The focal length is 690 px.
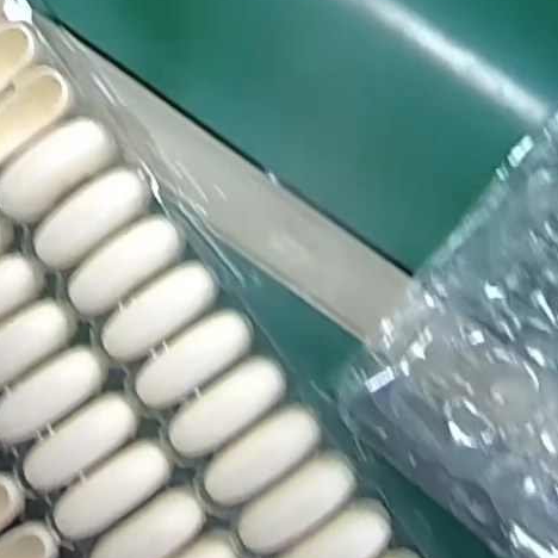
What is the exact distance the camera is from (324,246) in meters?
0.38

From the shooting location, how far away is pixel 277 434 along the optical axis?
356mm

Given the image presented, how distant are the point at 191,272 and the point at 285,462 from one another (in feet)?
0.36

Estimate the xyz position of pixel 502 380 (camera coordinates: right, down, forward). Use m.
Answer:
(0.114, 0.052, 0.351)

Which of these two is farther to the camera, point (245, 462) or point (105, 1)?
point (105, 1)

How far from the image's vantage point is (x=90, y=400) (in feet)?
1.21

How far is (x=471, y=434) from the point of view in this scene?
1.110 feet

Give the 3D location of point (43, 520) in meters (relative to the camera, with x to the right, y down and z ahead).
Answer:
(-0.125, 0.129, 0.365)

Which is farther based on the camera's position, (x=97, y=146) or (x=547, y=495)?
(x=97, y=146)

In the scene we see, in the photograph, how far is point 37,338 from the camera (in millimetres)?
371

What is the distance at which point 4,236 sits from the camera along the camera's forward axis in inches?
15.07

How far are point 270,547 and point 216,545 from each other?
2.9 cm

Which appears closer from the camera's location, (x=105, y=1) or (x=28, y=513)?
(x=28, y=513)

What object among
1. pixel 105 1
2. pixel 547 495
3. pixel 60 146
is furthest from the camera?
pixel 105 1

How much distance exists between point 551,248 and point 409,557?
17.4cm

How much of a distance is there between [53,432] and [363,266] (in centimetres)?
18.8

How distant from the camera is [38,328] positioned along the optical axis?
1.218 feet

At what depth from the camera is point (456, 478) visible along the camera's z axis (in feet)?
1.11

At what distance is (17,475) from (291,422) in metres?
0.15

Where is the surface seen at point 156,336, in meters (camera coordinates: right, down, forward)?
(-0.064, 0.030, 0.362)

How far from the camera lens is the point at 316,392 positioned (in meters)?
0.37

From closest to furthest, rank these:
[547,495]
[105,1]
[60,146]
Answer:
[547,495], [60,146], [105,1]

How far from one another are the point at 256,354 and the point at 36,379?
118 millimetres
